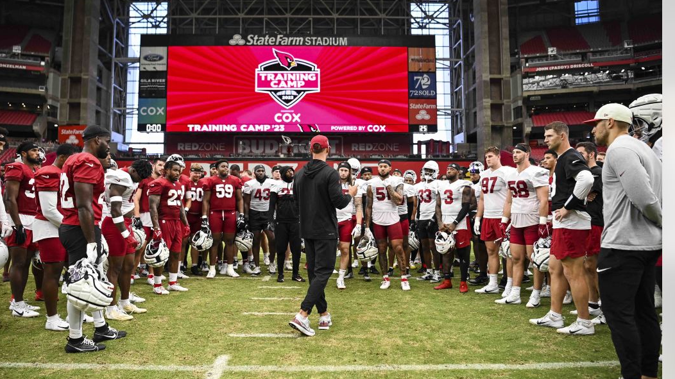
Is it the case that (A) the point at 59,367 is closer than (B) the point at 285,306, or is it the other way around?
(A) the point at 59,367

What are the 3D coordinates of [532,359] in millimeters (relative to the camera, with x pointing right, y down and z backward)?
(1711, 1499, -3990)

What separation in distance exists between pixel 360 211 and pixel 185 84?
931 inches

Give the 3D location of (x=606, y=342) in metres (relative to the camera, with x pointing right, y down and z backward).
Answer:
(2.67, 1.53, -4.54)

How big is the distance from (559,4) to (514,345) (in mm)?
41137

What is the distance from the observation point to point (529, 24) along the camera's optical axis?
38.7m

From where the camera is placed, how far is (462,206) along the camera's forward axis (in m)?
7.41

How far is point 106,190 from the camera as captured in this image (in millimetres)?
5864

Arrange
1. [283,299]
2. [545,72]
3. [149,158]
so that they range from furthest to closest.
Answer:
[545,72], [149,158], [283,299]

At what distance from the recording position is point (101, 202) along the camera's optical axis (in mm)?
4990

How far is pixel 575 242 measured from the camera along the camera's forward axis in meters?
4.68

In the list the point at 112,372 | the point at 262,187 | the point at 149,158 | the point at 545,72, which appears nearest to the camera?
the point at 112,372

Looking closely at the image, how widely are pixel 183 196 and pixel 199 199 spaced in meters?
0.94

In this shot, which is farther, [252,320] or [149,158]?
[149,158]

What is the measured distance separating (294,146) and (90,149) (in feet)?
84.1

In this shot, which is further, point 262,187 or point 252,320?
point 262,187

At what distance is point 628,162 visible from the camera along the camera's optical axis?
3.04 metres

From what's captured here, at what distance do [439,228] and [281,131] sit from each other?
20.8m

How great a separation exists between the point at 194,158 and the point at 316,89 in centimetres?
855

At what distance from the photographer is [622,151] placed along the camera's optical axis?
309cm

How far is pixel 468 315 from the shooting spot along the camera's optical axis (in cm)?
561

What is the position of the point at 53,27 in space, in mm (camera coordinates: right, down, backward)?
(-24320, -13903, -36301)

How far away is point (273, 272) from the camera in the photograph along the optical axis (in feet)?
30.5
